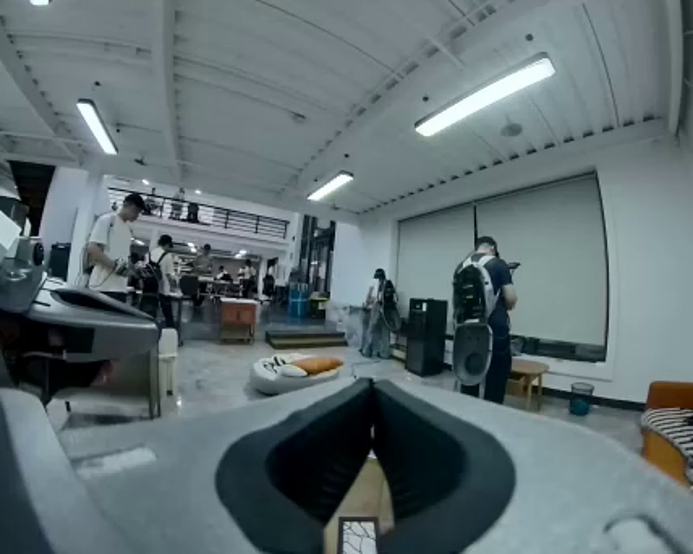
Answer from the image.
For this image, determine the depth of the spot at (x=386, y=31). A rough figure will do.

124cm

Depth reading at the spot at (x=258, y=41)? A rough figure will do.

137cm

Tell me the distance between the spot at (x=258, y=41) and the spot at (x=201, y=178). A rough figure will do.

321cm

